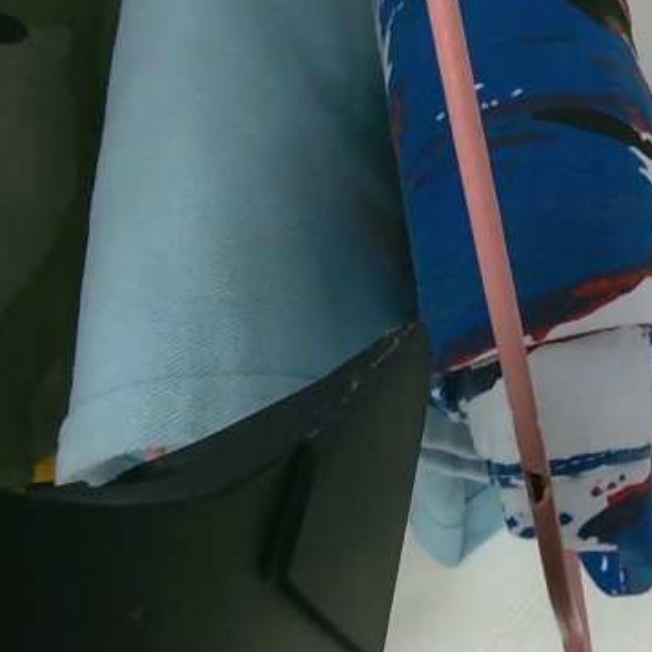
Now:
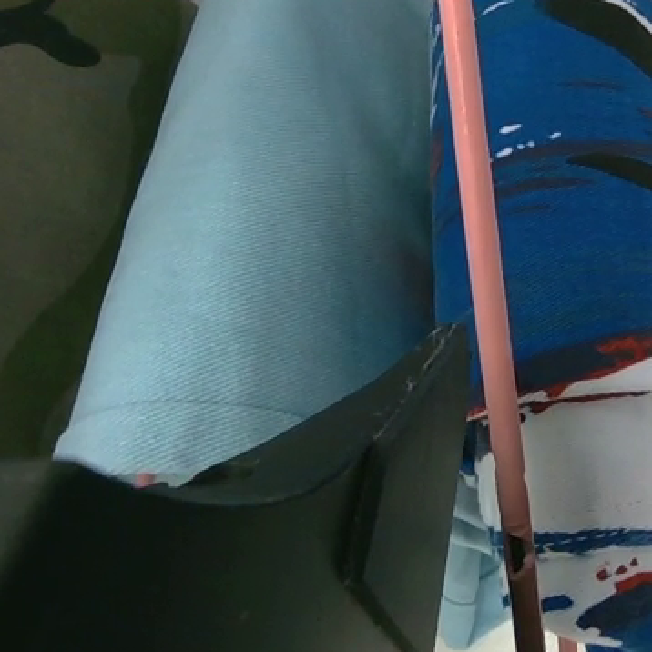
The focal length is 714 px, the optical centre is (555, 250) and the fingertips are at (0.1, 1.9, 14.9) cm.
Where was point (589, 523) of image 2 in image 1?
[579, 449]
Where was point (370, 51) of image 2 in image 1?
[310, 5]
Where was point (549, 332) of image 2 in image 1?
[528, 282]
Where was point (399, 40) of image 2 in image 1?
out of view
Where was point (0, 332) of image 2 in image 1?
out of view
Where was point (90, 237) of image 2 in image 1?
[47, 221]
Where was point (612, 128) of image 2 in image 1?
[570, 80]
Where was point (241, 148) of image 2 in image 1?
[200, 121]
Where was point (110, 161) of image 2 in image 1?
[54, 140]
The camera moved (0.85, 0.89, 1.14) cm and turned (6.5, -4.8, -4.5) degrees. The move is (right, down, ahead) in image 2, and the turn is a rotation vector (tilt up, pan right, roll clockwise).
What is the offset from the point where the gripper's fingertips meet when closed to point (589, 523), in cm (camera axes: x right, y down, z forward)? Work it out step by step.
Match in image 1: (579, 449)
Lens distortion: small
With the camera's turn undone = (579, 449) rotated by (-6.5, 4.8, 4.5) degrees = (622, 545)
Parallax in x = 622 - 589 = 33 px
Pixels from centre = 622 - 555 = 67 px
Depth = (focal length · move right - pixels from centre · move ahead) / parallax = (714 · 0.85 - 67 · 1.14) / 33 = (606.9 - 76.38) / 33 = 530.52 / 33 = 16.1 cm
Right of the camera = (x - centre x) · depth / focal length = (589 - 555) · 16.1 / 714 = 0.8 cm
Down from the camera = (y - centre y) · depth / focal length = (523 - 250) · 16.1 / 714 = 6.2 cm
Offset = (right, down, depth) - fingertips = (0.8, 6.2, 16.1) - (0.1, 1.9, 14.9) = (0.7, 4.3, 1.2) cm
Between the fingers? no
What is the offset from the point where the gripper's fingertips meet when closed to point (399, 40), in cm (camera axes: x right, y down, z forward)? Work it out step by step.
Match in image 1: out of view, so can't triangulate
Depth ≈ 30.2 cm
Right of the camera = (x - centre x) · depth / focal length = (399 - 555) · 30.2 / 714 = -6.6 cm
Down from the camera = (y - centre y) · depth / focal length = (40 - 250) · 30.2 / 714 = -8.9 cm
Offset = (right, down, depth) - fingertips = (-6.6, -8.9, 30.2) - (0.1, 1.9, 14.9) = (-6.7, -10.8, 15.3) cm
Between the fingers? no
